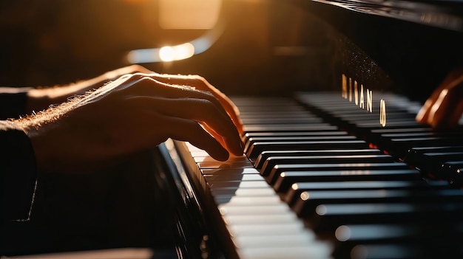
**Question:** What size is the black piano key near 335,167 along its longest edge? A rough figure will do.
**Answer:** 8 cm.

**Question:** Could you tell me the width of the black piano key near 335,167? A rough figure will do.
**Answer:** 1 cm.

